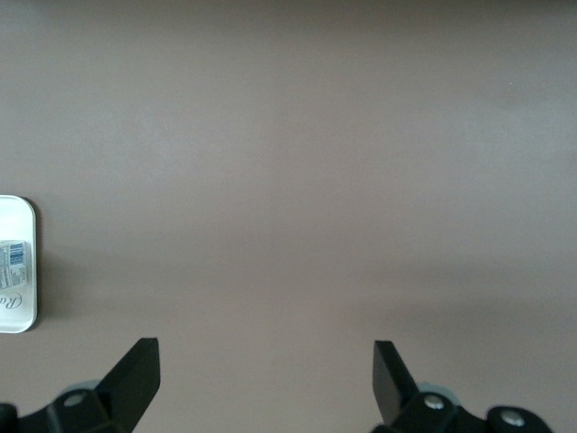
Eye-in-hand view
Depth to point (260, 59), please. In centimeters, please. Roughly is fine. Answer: 55 cm
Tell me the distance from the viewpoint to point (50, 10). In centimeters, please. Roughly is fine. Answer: 56 cm
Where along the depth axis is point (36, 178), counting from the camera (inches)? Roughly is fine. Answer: 23 in
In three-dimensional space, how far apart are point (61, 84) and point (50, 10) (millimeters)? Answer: 109 mm
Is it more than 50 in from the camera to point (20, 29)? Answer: No
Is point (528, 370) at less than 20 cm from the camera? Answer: No
